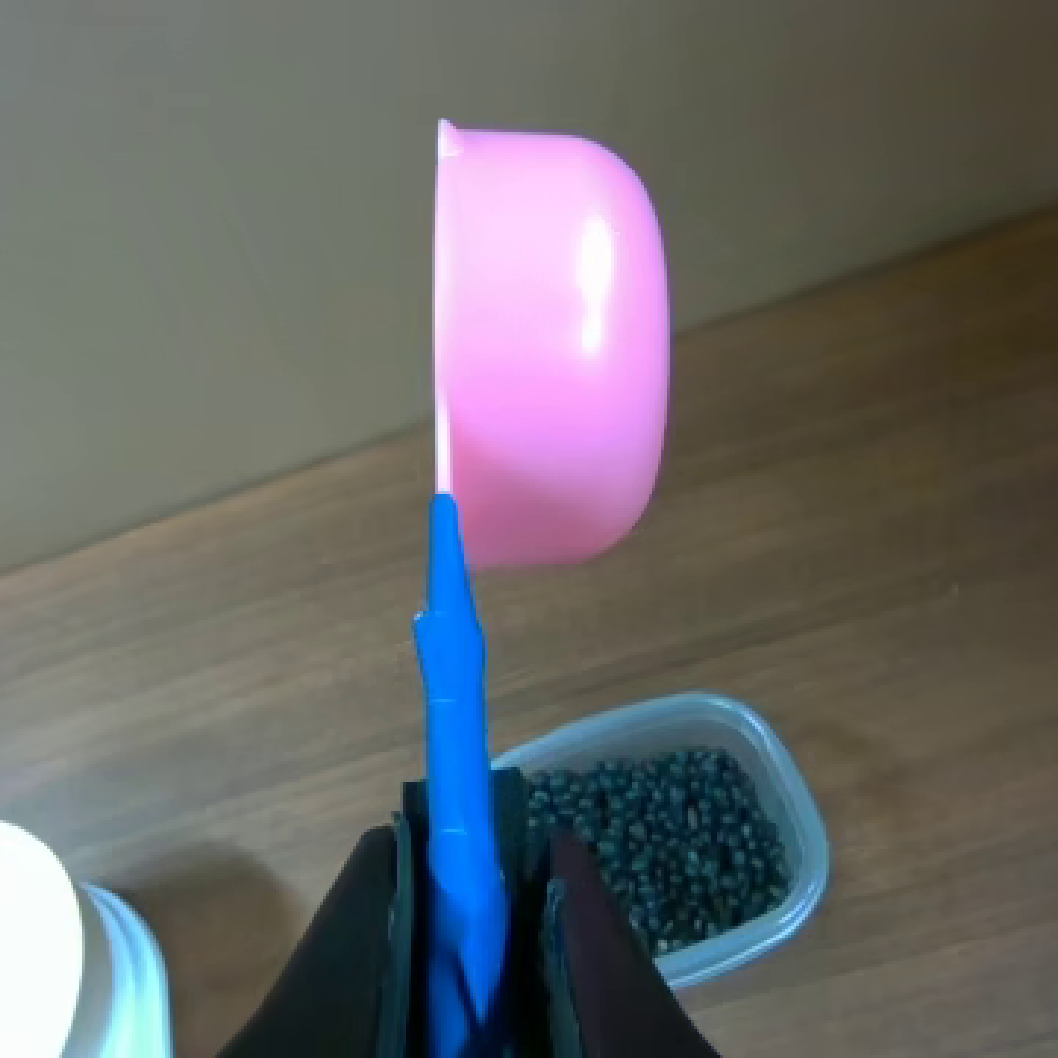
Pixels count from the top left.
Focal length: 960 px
The physical width of the pink scoop at (551,248) comes out to 1.3 inches.
Tip to tip, the pink scoop at (551,248) measures about 2.6 inches.
The depth at the pink scoop at (551,248) is 5.4 inches.
